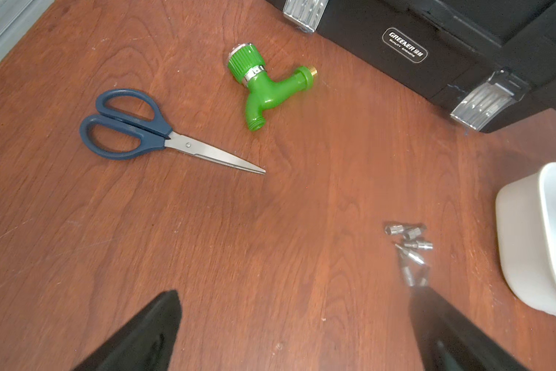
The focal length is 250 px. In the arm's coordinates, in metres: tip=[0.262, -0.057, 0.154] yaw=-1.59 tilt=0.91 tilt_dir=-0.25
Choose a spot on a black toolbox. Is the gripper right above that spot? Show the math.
Black toolbox: pixel (469, 10)
Where the gripper would land: (252, 282)
Gap right in the picture: about 0.190 m
Gap up in the picture: about 0.238 m
Picture right, in the arm's axes = (cos(yaw), sin(yaw)) = (cos(-1.59), sin(-1.59)) = (-0.019, -1.000)
Picture up, in the arm's axes = (-sin(yaw), cos(yaw)) = (1.000, -0.019)
Move = gap right * picture right + gap up * picture up = 0.190 * (-0.019, -1.000) + 0.238 * (1.000, -0.019) = (0.234, -0.195) m
Target = tip + move = (0.262, -0.057) + (0.234, -0.195) = (0.496, -0.252) m
Distance to move = sqrt(0.234^2 + (-0.195)^2) = 0.305 m
Lined up (within 0.02 m)? 0.305 >= 0.02, so no
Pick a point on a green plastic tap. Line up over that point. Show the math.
Green plastic tap: pixel (270, 93)
Where the gripper would land: (252, 282)
Gap right in the picture: about 0.004 m
Gap up in the picture: about 0.174 m
Picture right, in the arm's axes = (cos(yaw), sin(yaw)) = (cos(-1.59), sin(-1.59)) = (-0.019, -1.000)
Picture up, in the arm's axes = (-sin(yaw), cos(yaw)) = (1.000, -0.019)
Move = gap right * picture right + gap up * picture up = 0.004 * (-0.019, -1.000) + 0.174 * (1.000, -0.019) = (0.174, -0.007) m
Target = tip + move = (0.262, -0.057) + (0.174, -0.007) = (0.436, -0.064) m
Distance to move = sqrt(0.174^2 + (-0.007)^2) = 0.174 m
Lined up already (within 0.02 m)? 0.174 >= 0.02, so no
